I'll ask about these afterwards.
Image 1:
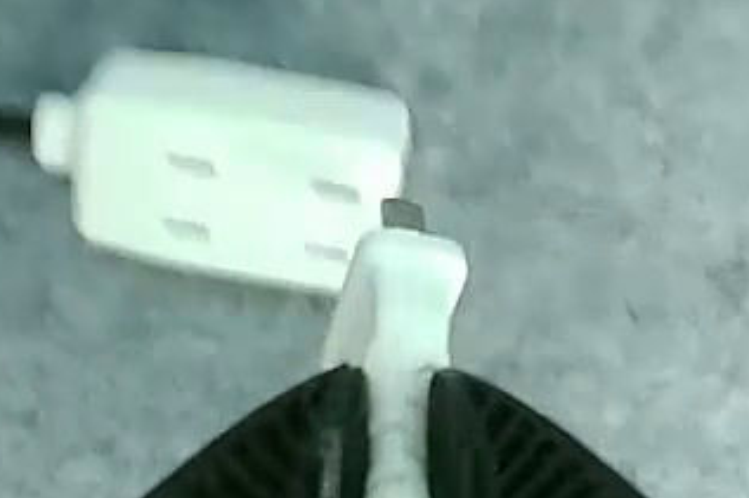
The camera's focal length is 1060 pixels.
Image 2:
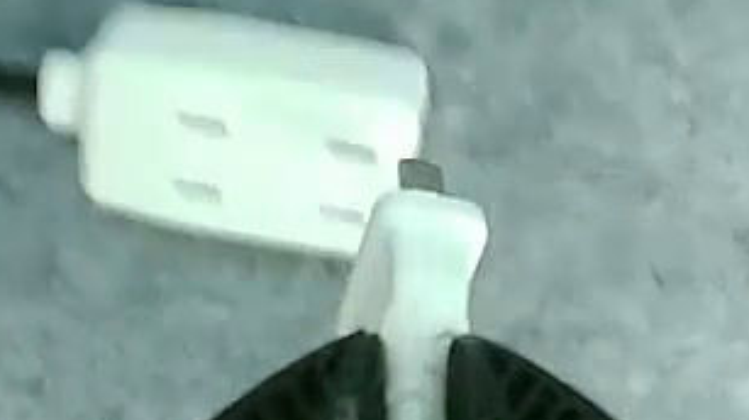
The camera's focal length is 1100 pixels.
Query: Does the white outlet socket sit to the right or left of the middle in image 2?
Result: Left.
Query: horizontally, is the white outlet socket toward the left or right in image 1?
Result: Left.
